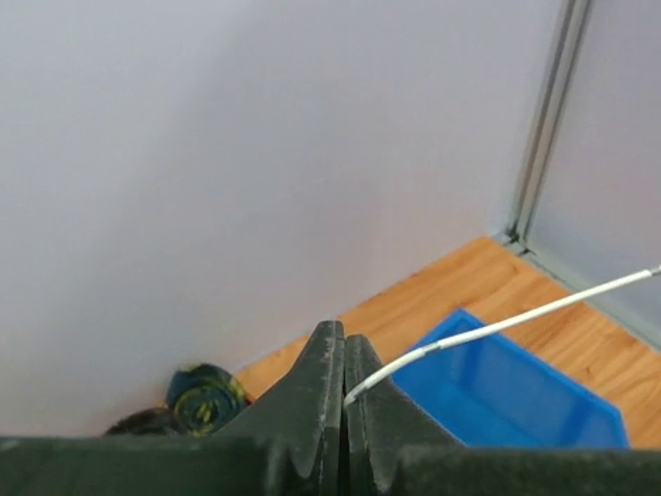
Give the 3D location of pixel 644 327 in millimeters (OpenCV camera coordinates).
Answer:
(474, 120, 898)

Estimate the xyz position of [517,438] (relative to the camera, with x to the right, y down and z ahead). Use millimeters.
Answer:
(221, 225, 703)

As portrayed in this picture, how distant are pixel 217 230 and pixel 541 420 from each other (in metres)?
0.416

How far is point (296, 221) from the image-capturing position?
0.700 m

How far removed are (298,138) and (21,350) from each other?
1.095 feet

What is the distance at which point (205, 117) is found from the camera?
21.86 inches

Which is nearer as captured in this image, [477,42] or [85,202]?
[85,202]

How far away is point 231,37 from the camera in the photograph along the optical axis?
1.742ft

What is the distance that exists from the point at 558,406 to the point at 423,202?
0.324 meters

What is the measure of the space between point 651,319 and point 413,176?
432mm

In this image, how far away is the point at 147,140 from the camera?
0.532 metres

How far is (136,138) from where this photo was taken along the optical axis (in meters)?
0.526

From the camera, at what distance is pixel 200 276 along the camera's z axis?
0.655m

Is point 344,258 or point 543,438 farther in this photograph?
point 344,258

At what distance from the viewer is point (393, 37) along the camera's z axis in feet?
2.112

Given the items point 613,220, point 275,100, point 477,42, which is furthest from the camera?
point 613,220

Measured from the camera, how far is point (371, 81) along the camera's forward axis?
657mm

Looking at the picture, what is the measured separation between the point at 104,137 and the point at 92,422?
332 millimetres

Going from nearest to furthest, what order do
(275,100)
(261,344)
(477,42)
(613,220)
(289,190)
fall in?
(275,100)
(289,190)
(477,42)
(261,344)
(613,220)

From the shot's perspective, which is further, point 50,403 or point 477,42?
point 477,42

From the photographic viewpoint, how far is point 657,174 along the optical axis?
0.797 meters

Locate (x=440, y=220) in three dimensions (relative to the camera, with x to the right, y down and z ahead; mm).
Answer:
(160, -40, 885)

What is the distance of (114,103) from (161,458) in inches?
20.08
